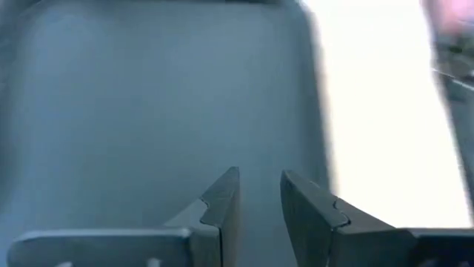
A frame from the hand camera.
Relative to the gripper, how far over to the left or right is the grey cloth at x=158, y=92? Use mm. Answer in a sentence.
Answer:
The sideways correction needed to align the end effector with the grey cloth at x=158, y=92 is 106 millimeters left.
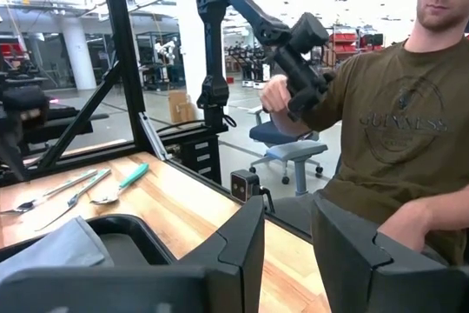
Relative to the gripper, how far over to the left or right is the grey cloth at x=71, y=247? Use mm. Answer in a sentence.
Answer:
The sideways correction needed to align the end effector with the grey cloth at x=71, y=247 is 243 millimeters left.
